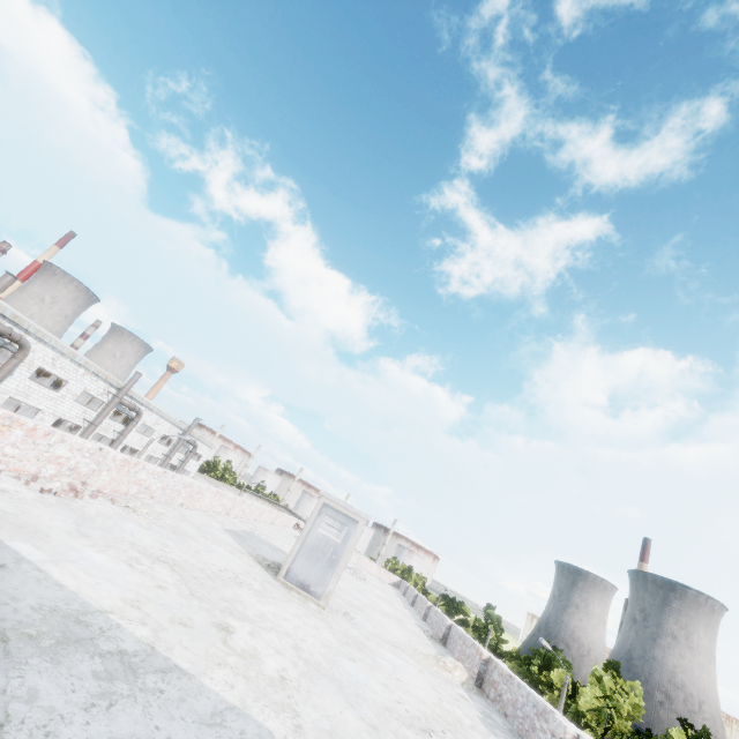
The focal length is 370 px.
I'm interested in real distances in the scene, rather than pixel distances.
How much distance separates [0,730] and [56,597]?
1.68 metres

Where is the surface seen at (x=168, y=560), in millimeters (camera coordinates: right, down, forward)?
(-3283, 3113, 6020)

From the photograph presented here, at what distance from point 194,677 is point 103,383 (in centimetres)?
3509

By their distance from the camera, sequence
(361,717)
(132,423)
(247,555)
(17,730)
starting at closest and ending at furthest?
(17,730)
(361,717)
(247,555)
(132,423)

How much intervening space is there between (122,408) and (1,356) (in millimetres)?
17575

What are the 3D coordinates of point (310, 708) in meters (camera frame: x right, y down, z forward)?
(-0.64, 3.64, 3.97)

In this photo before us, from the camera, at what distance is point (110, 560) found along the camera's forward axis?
479 centimetres

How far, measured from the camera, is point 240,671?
3912 millimetres

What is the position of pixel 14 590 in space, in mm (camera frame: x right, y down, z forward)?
(-3018, 1879, 3141)

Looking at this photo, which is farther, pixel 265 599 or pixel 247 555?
pixel 247 555

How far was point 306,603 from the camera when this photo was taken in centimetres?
841

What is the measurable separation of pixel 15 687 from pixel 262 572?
7.39 meters

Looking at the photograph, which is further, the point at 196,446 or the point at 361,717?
the point at 196,446

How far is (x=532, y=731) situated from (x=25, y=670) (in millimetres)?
8778

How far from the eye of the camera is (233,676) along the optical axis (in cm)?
375

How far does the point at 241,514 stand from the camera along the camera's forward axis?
17469mm

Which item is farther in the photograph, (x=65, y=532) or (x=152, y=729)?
(x=65, y=532)

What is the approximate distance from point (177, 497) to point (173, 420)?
116 ft

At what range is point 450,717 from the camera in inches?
246

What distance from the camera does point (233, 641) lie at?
4504 mm

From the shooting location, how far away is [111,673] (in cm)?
282

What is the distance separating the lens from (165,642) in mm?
3652

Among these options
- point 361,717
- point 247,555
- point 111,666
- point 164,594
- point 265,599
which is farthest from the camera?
point 247,555
